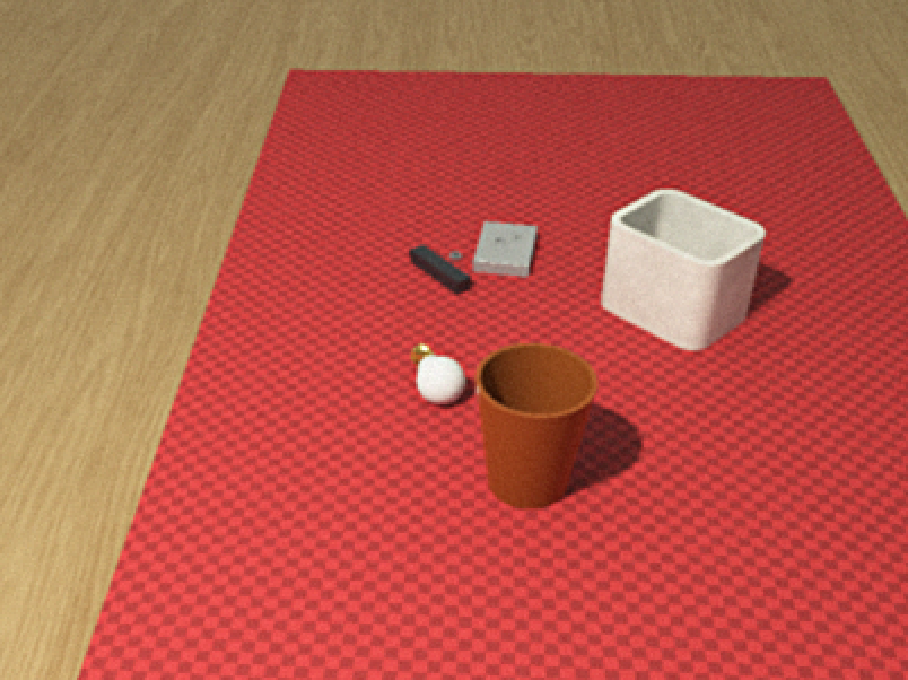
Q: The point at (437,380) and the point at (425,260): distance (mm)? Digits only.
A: 190
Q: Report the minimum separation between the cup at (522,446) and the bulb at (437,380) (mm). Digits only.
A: 60
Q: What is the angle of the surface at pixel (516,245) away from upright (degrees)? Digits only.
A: 89
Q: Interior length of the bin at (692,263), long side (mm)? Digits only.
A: 91
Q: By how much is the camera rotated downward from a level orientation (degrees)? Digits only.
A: 36
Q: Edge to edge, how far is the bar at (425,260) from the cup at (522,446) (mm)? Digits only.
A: 204
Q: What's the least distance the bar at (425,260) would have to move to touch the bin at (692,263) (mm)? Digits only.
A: 110
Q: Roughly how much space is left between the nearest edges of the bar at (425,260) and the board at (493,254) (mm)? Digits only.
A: 20
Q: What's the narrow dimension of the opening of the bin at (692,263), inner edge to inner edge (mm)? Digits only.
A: 70
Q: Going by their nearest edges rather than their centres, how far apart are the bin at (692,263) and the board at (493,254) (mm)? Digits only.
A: 69
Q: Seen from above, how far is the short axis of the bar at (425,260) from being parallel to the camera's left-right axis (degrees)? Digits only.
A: 40
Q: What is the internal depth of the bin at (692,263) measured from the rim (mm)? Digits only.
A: 73
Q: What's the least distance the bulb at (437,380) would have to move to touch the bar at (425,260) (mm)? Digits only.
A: 105
